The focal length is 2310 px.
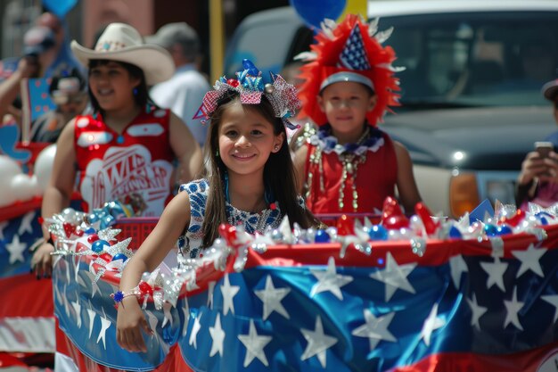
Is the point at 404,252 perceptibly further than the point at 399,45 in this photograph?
No

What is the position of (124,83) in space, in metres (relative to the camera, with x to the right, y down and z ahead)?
(-0.88, -0.58, 13.09)

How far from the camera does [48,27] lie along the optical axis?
19906 mm

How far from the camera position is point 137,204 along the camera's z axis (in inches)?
514

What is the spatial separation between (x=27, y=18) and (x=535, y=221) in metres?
37.4

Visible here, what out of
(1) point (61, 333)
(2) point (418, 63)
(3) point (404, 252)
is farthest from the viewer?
(2) point (418, 63)

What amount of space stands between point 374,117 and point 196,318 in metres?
4.83

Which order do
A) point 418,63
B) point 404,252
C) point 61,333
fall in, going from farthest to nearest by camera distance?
point 418,63 → point 61,333 → point 404,252

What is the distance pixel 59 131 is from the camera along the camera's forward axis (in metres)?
16.3

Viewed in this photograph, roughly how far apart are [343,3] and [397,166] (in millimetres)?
1635

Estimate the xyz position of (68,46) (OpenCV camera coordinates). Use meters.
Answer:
(-1.85, -1.22, 20.25)

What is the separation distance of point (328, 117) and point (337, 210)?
50 cm

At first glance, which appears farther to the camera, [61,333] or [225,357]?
[61,333]

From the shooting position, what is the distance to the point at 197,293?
26.8 ft

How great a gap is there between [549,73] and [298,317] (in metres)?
9.95

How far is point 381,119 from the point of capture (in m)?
12.9

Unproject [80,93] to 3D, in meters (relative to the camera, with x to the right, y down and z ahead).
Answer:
(-1.43, -0.67, 16.70)

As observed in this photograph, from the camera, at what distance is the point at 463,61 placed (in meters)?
17.1

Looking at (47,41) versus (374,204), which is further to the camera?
(47,41)

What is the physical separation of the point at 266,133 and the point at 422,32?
782cm

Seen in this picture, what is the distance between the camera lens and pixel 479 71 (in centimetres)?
1711

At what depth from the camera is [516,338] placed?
7.68m

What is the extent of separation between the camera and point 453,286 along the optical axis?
7.50m
